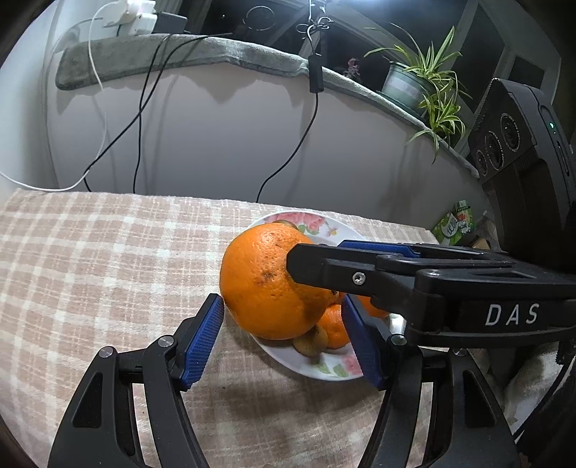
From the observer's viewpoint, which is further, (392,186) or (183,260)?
(392,186)

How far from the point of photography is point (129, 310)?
0.142m

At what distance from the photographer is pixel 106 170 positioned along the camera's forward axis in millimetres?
312

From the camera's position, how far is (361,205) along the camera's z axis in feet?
1.854

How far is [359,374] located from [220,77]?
1.322 feet

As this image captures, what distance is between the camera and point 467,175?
556 millimetres

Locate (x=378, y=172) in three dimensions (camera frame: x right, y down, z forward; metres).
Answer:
(0.228, -0.162, 0.486)

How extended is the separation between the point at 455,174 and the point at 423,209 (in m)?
0.175

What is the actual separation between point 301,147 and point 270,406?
0.407 metres

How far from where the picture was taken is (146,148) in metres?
0.315

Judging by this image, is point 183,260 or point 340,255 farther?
point 183,260

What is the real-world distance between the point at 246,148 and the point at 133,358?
0.377 meters

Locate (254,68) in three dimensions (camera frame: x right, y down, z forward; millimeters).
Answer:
(-44, -258, 259)

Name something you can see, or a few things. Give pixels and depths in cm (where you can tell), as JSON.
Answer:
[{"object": "plant", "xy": [428, 86], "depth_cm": 34.3}, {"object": "big orange", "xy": [268, 284], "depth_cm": 10.8}, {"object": "checked cloth", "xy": [89, 259]}]

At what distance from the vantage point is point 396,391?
4.9 cm

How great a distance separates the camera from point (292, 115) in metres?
0.343

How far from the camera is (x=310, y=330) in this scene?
144mm

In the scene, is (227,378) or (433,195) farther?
(433,195)
